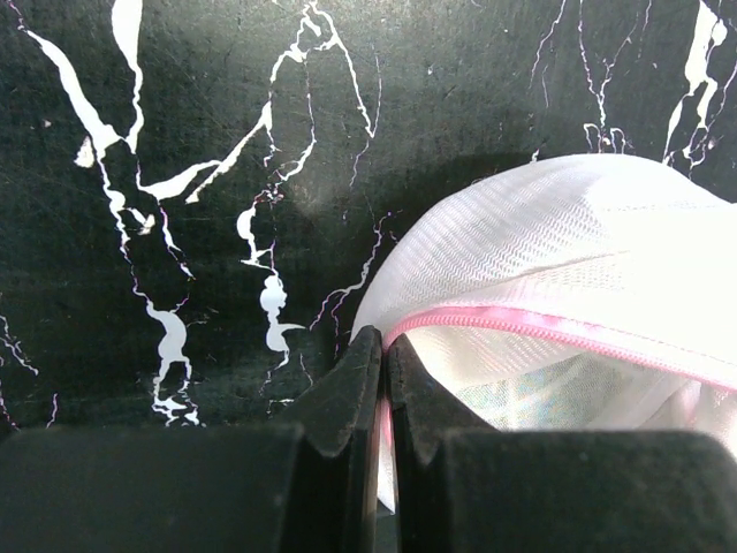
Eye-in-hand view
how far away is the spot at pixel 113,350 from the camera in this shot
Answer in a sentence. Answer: The scene depth at the spot at pixel 113,350 is 0.156 metres.
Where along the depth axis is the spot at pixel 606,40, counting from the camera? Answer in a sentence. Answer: Along the camera's viewing axis, the spot at pixel 606,40 is 0.167 metres out.
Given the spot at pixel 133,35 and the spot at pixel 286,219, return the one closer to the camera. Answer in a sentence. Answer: Between the spot at pixel 286,219 and the spot at pixel 133,35, the nearer to the camera turns out to be the spot at pixel 133,35.
